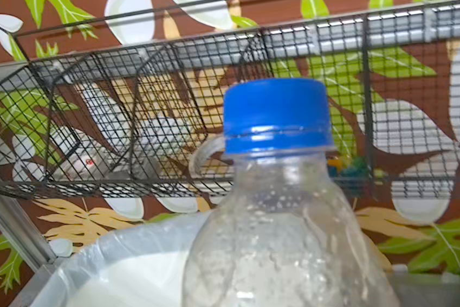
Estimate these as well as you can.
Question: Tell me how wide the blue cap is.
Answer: 0.6 inches.

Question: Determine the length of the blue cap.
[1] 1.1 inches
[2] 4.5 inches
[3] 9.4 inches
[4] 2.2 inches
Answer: 1

